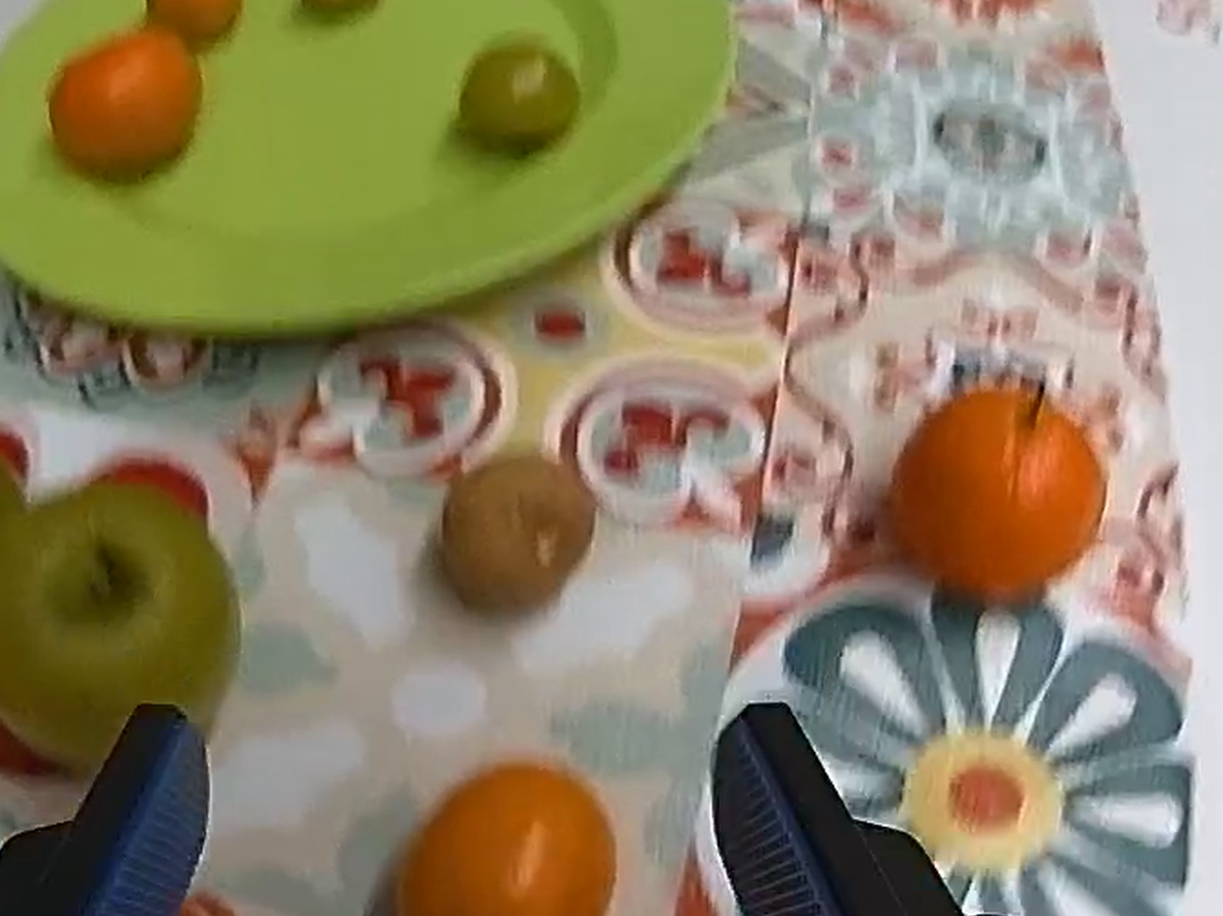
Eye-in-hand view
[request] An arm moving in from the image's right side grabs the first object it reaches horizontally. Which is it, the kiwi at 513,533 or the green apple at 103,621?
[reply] The kiwi
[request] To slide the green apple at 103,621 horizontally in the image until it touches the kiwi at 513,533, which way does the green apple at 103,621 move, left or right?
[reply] Right
